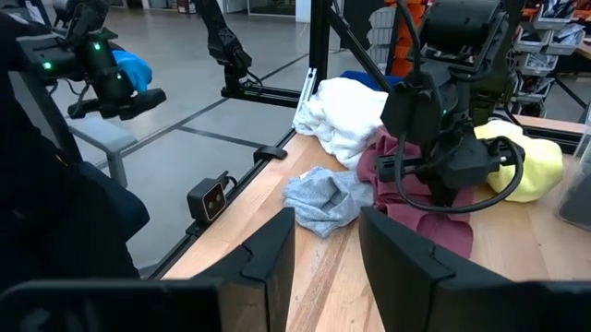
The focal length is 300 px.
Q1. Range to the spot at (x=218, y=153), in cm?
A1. Maybe 218 cm.

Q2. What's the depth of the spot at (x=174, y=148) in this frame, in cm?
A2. About 223 cm from the camera.

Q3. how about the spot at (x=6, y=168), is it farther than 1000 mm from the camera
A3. no

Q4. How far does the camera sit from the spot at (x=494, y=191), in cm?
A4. Its depth is about 48 cm.

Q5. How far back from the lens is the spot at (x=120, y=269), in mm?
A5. Maybe 723 mm.

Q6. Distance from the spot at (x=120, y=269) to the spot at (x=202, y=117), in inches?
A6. It's about 84 in.

